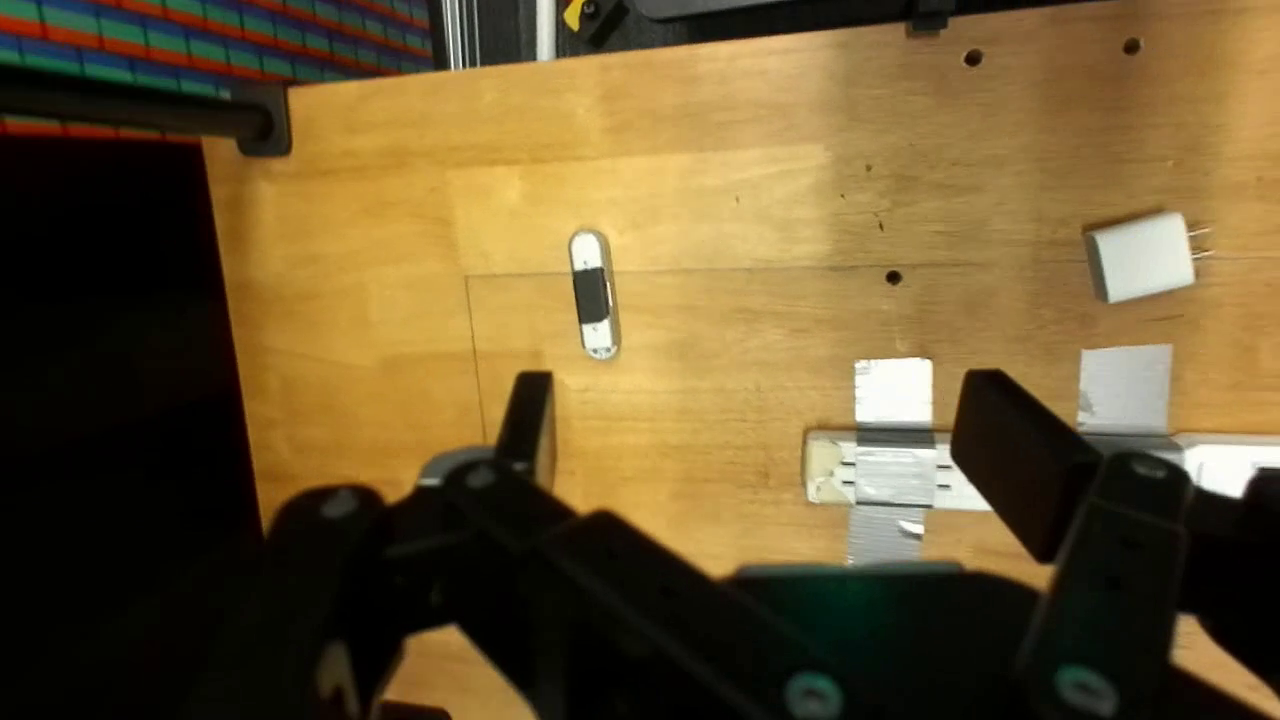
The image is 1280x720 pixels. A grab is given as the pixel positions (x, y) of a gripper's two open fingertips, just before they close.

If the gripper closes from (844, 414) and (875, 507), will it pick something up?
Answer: Yes

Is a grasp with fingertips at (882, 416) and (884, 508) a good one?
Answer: Yes

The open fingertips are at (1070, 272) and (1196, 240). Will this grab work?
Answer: Yes

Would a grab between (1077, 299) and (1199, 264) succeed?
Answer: Yes

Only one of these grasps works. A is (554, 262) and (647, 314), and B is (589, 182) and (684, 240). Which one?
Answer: A

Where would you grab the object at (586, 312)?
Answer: [[561, 299], [640, 280]]

